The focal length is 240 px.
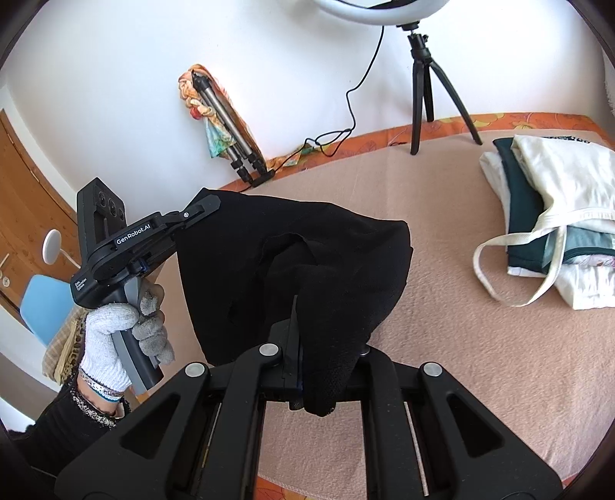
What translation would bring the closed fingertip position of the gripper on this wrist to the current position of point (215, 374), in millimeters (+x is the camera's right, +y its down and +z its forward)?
(-33, 9, -61)

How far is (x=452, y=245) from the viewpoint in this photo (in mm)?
232

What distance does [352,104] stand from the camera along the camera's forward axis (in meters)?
0.434

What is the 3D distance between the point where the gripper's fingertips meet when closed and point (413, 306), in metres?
0.137

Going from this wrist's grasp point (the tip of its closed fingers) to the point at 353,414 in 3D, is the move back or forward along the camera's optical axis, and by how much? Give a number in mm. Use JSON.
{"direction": "forward", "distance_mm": 46}

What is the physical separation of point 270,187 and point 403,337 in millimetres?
424

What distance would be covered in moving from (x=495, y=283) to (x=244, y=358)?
0.233m

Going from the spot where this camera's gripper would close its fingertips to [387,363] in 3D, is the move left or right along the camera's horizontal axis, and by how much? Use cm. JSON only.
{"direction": "right", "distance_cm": 2.6}

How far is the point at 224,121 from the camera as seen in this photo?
46.5 centimetres

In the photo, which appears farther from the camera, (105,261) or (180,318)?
(180,318)

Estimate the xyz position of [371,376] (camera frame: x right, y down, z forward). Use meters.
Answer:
(0.020, 0.043, 0.066)

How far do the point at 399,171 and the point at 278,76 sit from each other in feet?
1.053

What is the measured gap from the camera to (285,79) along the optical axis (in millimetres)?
412

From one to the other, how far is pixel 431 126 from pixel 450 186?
200 millimetres

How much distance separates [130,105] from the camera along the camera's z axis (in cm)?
48.2

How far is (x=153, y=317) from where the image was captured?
7.23 inches

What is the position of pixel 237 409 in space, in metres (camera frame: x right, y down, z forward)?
(-0.019, 0.045, 0.050)

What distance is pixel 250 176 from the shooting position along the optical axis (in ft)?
1.909

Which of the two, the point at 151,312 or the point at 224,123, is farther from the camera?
the point at 224,123

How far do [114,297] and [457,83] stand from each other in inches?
24.53

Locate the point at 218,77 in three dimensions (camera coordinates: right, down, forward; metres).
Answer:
(-0.209, -0.380, 0.416)

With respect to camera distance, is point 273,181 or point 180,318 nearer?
point 180,318

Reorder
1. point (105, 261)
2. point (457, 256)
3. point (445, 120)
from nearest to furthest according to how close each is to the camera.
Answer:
point (105, 261) < point (457, 256) < point (445, 120)

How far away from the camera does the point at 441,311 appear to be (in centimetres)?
19.7

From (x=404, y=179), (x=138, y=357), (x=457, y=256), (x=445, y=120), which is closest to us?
(x=138, y=357)

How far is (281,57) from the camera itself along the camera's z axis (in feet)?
1.213

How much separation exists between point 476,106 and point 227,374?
0.571 m
